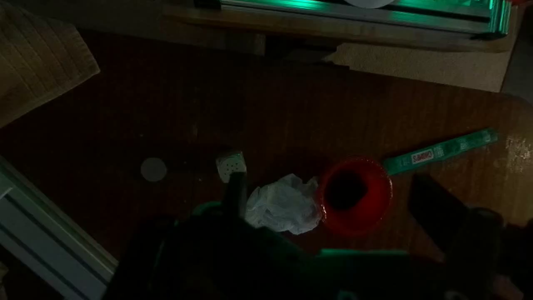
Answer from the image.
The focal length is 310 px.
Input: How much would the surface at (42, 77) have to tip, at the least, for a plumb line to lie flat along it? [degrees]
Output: Approx. 82°
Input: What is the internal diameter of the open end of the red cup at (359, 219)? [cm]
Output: Approx. 13.4 cm
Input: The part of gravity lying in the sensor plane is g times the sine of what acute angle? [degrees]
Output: Approx. 11°
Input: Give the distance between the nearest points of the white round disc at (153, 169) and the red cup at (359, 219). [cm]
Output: Approx. 26.9 cm
